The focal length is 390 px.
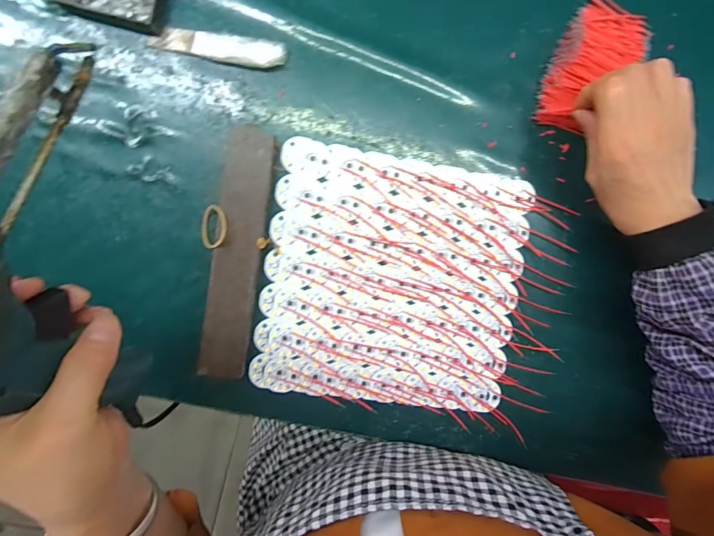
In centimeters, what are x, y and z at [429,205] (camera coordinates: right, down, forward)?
(6.5, -5.4, 33.9)

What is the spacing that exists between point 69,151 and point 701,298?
0.495 meters

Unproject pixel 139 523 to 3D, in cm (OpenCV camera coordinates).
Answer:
(-13.8, 16.4, 26.5)

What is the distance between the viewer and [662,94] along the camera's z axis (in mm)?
271

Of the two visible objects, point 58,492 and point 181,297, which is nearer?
point 58,492

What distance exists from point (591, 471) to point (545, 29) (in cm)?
41.3

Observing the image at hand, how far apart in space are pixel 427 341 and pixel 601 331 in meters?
0.170

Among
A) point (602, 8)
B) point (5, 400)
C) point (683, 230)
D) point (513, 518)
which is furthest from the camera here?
point (602, 8)

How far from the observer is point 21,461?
19.3 cm

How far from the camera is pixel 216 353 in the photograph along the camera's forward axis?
0.326 meters

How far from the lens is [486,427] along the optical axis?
36.2 centimetres

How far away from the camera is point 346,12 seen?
0.322m

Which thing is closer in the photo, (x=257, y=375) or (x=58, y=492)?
(x=58, y=492)

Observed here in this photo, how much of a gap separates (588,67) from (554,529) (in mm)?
345

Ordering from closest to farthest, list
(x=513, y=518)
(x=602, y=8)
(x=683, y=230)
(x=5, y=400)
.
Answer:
(x=5, y=400)
(x=513, y=518)
(x=683, y=230)
(x=602, y=8)

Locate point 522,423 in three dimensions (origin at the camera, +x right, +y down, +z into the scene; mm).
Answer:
(158, 147, 363)

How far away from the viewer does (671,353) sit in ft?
1.009

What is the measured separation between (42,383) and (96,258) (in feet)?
0.506

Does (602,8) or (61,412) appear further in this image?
(602,8)

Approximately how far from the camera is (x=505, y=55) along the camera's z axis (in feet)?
1.091

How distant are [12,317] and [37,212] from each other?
183mm

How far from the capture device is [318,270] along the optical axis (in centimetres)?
34.0

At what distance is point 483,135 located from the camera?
341mm
